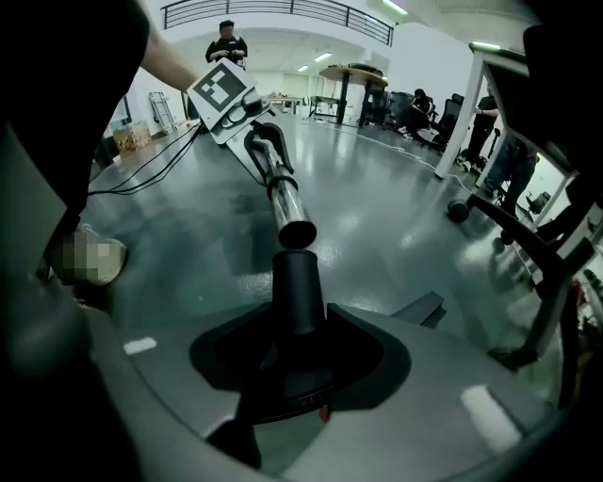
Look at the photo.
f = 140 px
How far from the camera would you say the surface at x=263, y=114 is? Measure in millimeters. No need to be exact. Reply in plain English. 181 millimetres or so.
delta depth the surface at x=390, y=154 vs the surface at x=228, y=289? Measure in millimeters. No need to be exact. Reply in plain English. Around 516 millimetres deeper.
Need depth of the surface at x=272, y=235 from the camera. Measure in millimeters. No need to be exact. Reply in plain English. Looks like 223 millimetres.
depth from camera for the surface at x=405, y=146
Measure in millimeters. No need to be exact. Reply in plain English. Around 1074 millimetres.
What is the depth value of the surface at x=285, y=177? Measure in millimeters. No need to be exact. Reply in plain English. The surface at x=285, y=177 sits about 187 millimetres away.
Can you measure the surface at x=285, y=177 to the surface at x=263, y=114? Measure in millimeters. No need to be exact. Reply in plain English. Around 120 millimetres.
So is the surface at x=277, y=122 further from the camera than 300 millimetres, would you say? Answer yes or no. No
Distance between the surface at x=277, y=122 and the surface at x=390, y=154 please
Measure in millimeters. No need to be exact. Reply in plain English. Around 785 millimetres.
